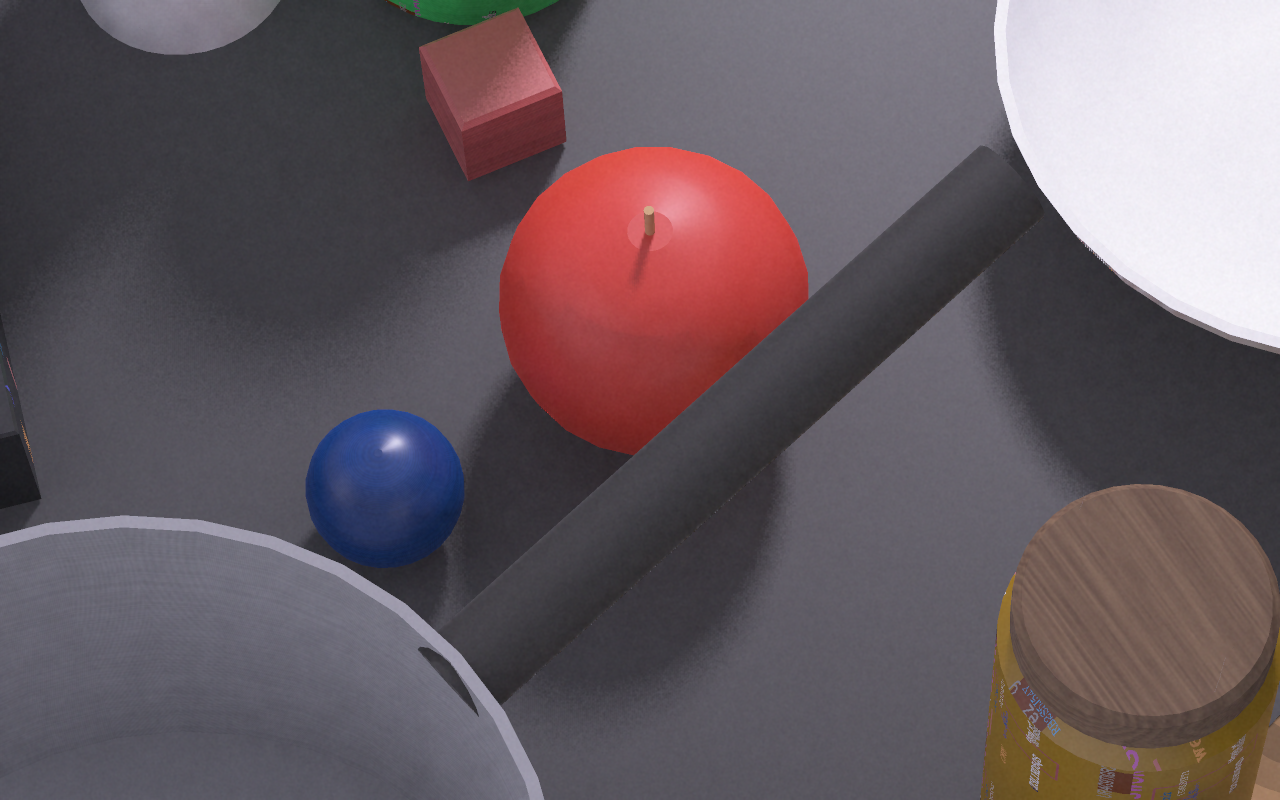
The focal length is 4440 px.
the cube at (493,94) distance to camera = 1.153 meters
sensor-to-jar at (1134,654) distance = 0.949 meters
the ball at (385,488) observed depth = 1.091 meters
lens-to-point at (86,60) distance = 1.195 meters
